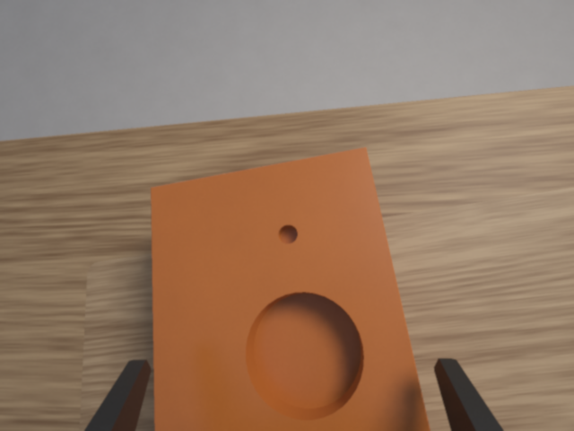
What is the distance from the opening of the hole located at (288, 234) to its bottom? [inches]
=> 0.3 inches
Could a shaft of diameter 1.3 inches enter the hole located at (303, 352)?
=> yes
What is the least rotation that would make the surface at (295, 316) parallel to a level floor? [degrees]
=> 0 deg
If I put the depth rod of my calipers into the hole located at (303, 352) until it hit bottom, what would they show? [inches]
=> 0.6 inches
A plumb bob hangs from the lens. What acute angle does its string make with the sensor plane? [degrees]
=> 73 deg
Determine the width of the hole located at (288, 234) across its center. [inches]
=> 0.4 inches
